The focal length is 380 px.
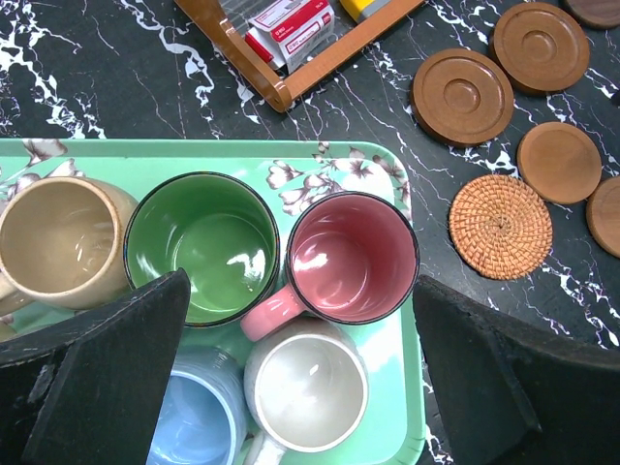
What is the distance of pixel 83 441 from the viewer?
0.265 ft

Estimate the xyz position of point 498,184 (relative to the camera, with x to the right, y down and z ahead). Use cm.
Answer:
(20.0, -5.2, 38.5)

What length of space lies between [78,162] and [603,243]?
20.70 inches

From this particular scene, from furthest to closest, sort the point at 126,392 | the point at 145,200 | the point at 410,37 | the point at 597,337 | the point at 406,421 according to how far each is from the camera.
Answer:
the point at 410,37, the point at 597,337, the point at 406,421, the point at 145,200, the point at 126,392

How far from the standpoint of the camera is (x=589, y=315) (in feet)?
1.224

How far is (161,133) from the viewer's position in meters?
0.375

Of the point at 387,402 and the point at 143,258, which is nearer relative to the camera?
the point at 143,258

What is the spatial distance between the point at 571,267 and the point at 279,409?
12.65 inches

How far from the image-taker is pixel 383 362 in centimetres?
34.7

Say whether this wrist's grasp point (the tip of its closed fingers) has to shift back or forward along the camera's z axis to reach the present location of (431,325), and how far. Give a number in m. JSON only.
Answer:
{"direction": "back", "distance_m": 0.022}

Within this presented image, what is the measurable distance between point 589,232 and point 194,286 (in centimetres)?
39.9

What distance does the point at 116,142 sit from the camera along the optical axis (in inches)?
14.08

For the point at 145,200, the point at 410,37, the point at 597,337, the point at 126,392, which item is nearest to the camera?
the point at 126,392

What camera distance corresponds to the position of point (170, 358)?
13.1 cm

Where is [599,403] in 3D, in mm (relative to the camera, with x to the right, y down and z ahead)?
(43, 25, 55)

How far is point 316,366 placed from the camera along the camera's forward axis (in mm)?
306

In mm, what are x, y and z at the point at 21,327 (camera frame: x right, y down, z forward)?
(-246, 81, 329)

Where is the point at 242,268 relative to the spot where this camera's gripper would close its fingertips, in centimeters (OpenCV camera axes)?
(-5.2, 1.1, 19.3)

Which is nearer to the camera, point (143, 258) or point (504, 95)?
point (143, 258)

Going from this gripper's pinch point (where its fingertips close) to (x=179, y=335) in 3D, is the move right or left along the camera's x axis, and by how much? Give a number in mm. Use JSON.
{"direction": "left", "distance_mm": 44}

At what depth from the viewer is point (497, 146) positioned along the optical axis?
15.69 inches

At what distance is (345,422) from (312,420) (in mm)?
30

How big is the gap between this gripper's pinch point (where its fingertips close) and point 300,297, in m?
0.090

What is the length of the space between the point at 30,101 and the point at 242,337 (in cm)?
31.3

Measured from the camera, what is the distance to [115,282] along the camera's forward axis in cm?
27.1

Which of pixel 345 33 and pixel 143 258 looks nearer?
pixel 143 258

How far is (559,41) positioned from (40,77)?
21.77 inches
